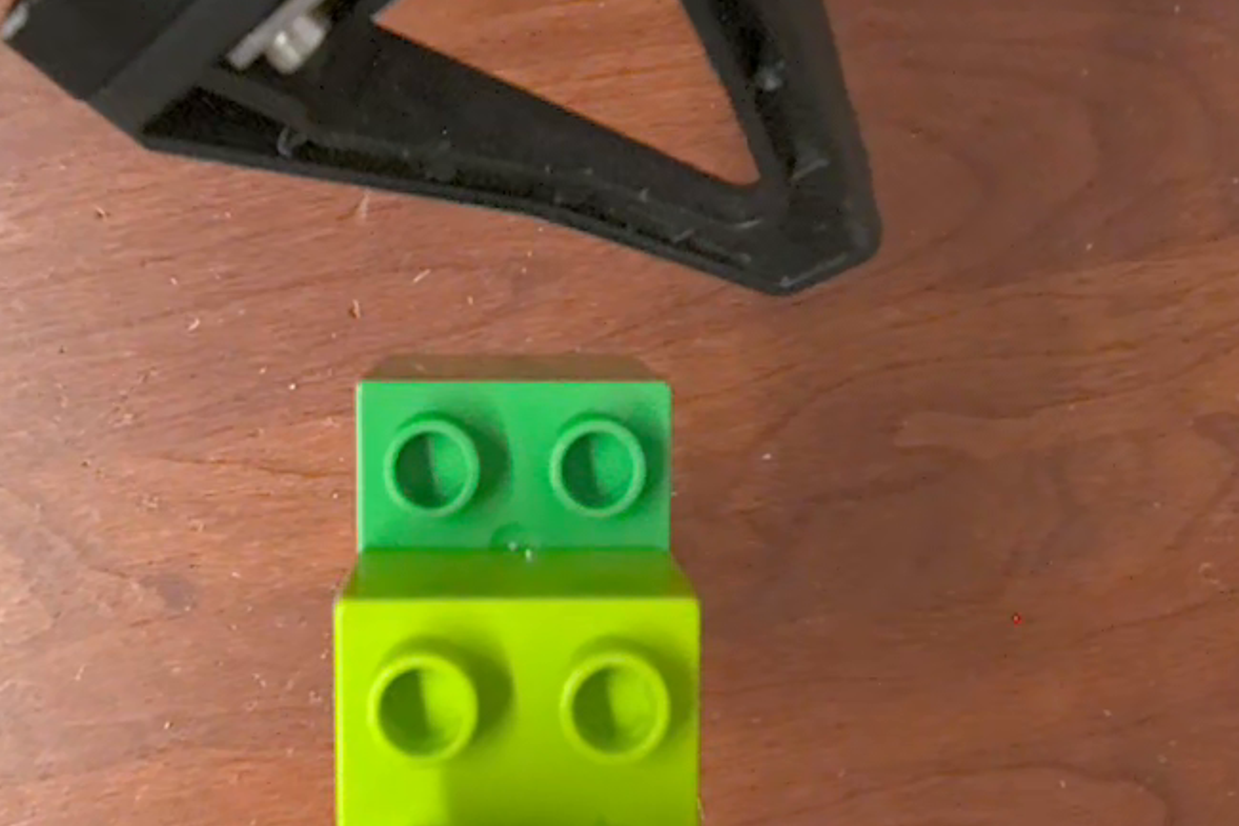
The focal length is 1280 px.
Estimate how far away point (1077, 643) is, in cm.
27.3
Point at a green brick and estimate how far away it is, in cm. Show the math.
Position in the image: (487, 464)
Opposite edges: (356, 463), (669, 466)
Size in pixels = √((669 − 356)² + (466 − 463)²) = 313 px
True size ≈ 2.6 cm
Depth = focal length × true size ÷ size in pixels = 1280 × 2.6 ÷ 313 = 10.6 cm
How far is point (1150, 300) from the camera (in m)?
0.265
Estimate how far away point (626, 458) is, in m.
0.108
